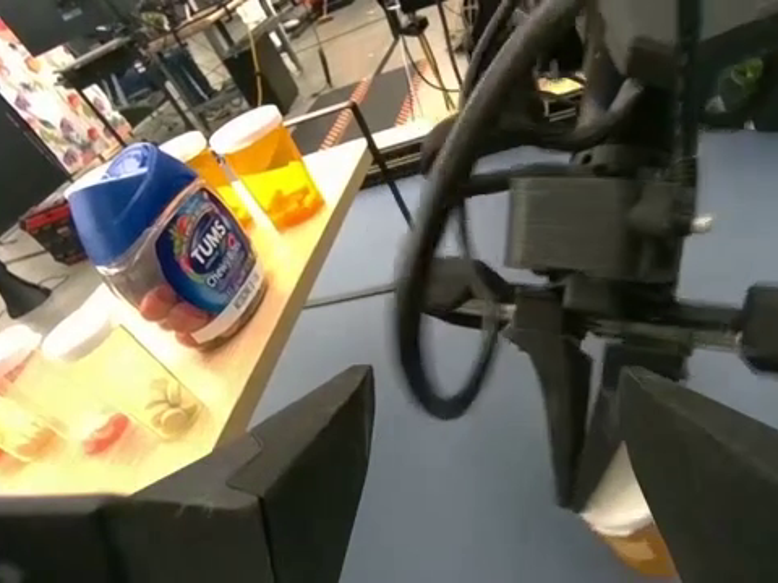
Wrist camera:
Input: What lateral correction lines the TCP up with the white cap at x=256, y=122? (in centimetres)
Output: 12.8 cm left.
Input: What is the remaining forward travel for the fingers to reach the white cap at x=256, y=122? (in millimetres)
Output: 235 mm.
